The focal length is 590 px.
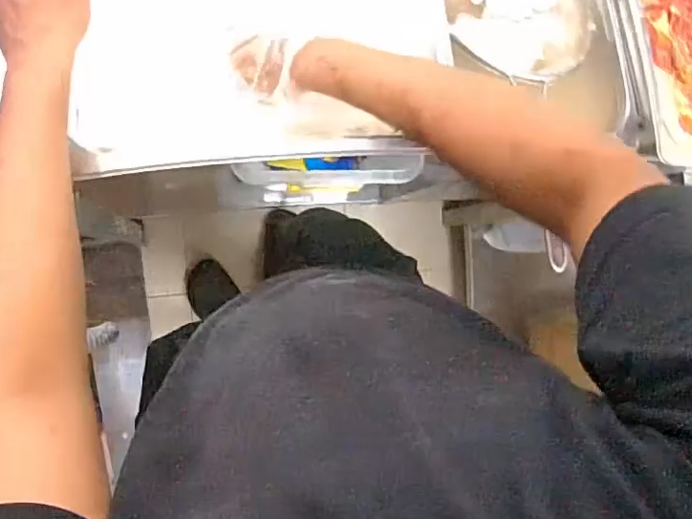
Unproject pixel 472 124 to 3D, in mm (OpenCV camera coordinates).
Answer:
(80, -85, 357)

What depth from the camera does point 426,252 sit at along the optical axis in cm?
157.7

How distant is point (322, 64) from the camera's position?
413mm

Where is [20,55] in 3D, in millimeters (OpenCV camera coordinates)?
(-213, -148, 338)

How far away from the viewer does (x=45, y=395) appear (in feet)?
0.846

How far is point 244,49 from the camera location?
46.5cm

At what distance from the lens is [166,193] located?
1429 millimetres

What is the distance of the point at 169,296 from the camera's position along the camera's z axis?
1.304 meters

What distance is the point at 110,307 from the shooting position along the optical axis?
124.2 cm

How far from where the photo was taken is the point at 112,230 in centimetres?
132.6

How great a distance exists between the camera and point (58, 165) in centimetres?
32.6
